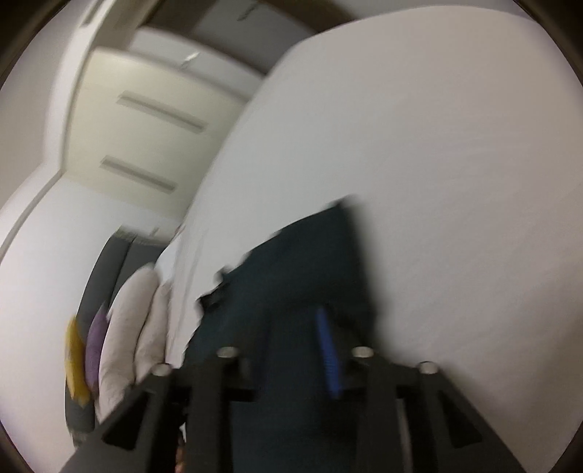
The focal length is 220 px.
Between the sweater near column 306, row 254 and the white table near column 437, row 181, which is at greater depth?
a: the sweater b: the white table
a: the sweater
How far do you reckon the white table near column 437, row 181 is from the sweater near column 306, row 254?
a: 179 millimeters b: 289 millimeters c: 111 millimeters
c: 111 millimeters
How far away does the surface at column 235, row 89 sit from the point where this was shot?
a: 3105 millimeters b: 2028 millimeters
b: 2028 millimeters
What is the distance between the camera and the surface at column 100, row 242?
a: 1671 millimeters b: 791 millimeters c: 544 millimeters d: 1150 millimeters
a: 1671 millimeters
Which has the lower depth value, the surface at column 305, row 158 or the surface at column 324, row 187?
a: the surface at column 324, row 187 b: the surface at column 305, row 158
a: the surface at column 324, row 187
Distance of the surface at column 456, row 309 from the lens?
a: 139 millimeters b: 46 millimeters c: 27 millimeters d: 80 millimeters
d: 80 millimeters
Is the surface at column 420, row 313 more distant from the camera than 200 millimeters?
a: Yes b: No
b: No
